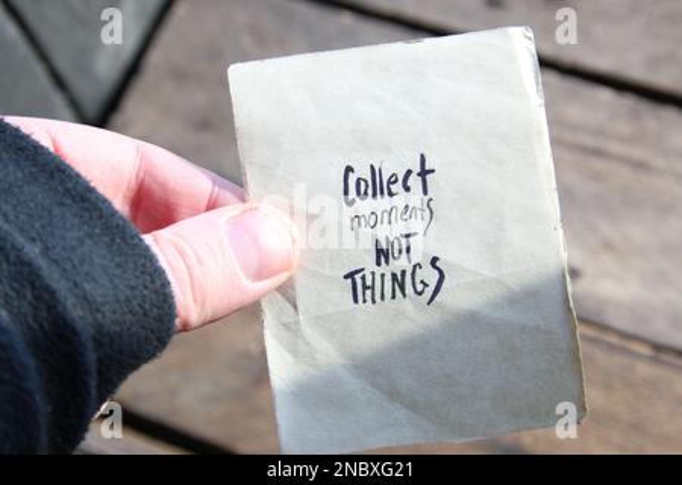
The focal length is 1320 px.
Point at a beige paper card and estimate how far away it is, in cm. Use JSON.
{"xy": [411, 243], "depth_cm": 35.0}
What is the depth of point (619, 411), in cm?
47.1
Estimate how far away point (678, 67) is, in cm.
51.8
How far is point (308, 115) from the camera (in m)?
0.35
